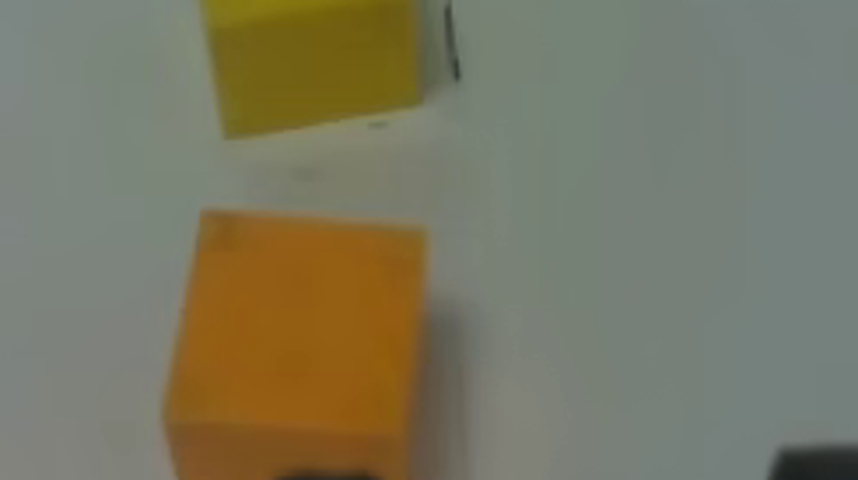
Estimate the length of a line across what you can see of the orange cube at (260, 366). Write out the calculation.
Real span ≈ 4.3 cm
Endpoints: (172, 359), (423, 379)
Apparent span = √((423 - 172)² + (379 - 359)²) = 252 px
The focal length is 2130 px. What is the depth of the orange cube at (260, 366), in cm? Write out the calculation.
Distance = focal length · real span / apparent span = 2130 · 4.3 / 252 = 36.3 cm
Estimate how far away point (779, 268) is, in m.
0.42
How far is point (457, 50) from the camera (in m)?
0.45
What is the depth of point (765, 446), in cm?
39.2
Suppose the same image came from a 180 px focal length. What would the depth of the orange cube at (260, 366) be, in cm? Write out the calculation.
Distance = focal length · real span / apparent span = 180 · 4.3 / 252 = 3.1 cm
